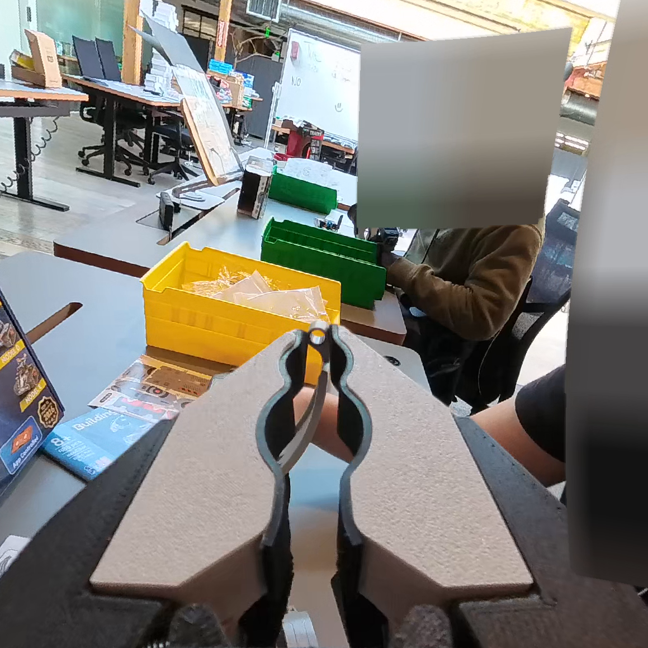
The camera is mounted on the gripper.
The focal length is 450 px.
Query: Which one is more in the foreground, the seated person at (470, 278) or pixel (217, 457)?
Options: pixel (217, 457) | the seated person at (470, 278)
Result: pixel (217, 457)
Query: Verify: pixel (79, 590) has smaller depth from the camera than pixel (330, 566).
Options: No | Yes
Result: Yes
Query: For pixel (86, 72) and pixel (227, 156), whose distance to the camera is larger?
Options: pixel (227, 156) | pixel (86, 72)
Result: pixel (86, 72)
Query: Tell me the distance from the viewpoint to pixel (266, 388).
Options: 23.9 cm | 15.7 cm | 6.8 cm | 10.3 cm
Result: 10.3 cm
Query: Taking depth into account, what's the distance between pixel (86, 72) and the seated person at (470, 278)?
Options: 911.7 cm | 456.7 cm | 114.6 cm | 228.8 cm
Result: 456.7 cm
Query: What's the distance from my viewpoint to pixel (127, 376)?
Options: 28.2 cm | 57.3 cm
Result: 57.3 cm
Query: Checking: how far is pixel (266, 388) from pixel (227, 156)?
Options: 154.0 cm | 312.9 cm | 75.8 cm | 37.3 cm
Result: 154.0 cm
